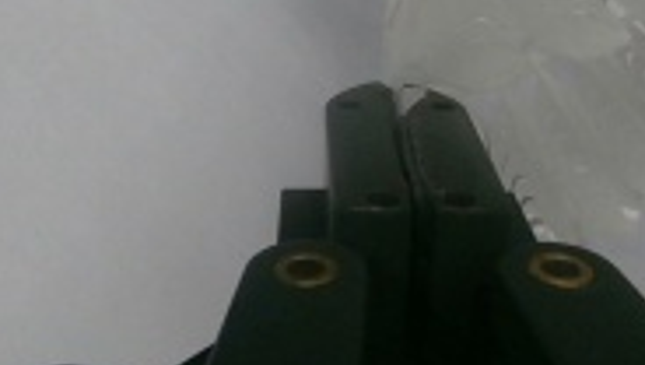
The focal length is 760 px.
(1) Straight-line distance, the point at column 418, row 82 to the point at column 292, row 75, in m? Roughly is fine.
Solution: 0.05 m
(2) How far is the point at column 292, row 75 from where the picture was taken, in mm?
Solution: 166 mm
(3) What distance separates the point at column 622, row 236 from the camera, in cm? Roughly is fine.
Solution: 15 cm
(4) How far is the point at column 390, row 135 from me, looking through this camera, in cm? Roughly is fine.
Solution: 10 cm
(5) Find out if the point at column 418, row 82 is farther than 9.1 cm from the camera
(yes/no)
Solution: Yes
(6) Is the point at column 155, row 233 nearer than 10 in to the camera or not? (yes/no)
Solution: Yes
